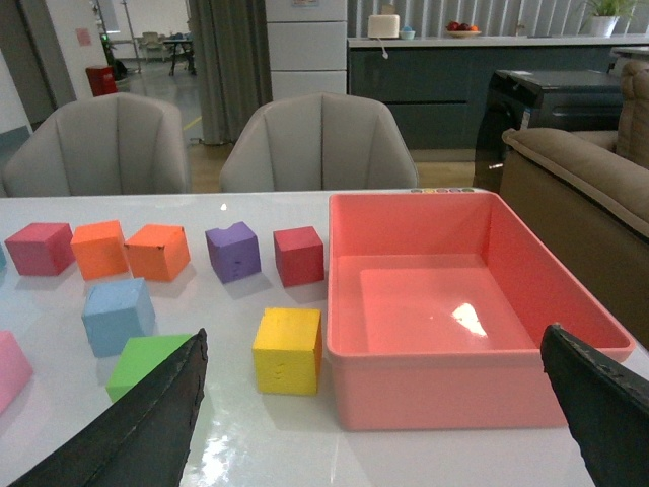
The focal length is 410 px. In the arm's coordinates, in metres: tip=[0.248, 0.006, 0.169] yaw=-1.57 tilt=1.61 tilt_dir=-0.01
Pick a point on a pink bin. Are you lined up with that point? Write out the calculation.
Pink bin: at (446, 379)
Going straight down, the gripper lands: below the picture
Offset right in the picture ~ 0.088 m
Offset up in the picture ~ 0.169 m
Picture right, in the arm's axes = (cos(yaw), sin(yaw)) = (cos(-1.57), sin(-1.57)) = (0.001, -1.000)
Picture up, in the arm's axes = (-sin(yaw), cos(yaw)) = (1.000, 0.001)
Move = offset right * picture right + offset up * picture up = 0.088 * (0.001, -1.000) + 0.169 * (1.000, 0.001) = (0.169, -0.088) m
New position = tip + move = (0.248, 0.006) + (0.169, -0.088) = (0.417, -0.082) m
Distance to move = sqrt(0.169**2 + (-0.088)**2) = 0.191 m
Lined up (within 0.02 m)? 0.191 >= 0.02, so no
